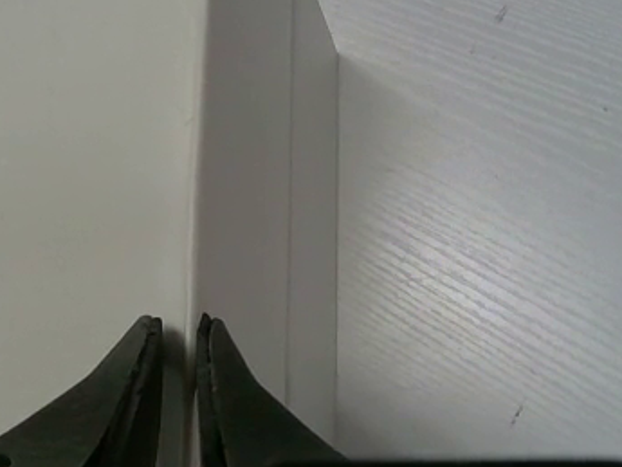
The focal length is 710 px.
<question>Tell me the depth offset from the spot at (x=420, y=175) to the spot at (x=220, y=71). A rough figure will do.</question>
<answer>Approximately -14 cm.</answer>
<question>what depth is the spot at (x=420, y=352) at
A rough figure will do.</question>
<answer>Approximately 28 cm.</answer>
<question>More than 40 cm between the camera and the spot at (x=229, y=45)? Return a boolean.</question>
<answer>False</answer>
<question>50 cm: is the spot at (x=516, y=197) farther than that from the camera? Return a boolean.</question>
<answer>False</answer>
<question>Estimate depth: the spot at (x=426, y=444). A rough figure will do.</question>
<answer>Approximately 28 cm.</answer>
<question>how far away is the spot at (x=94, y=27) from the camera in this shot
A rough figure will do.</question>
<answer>Approximately 16 cm.</answer>
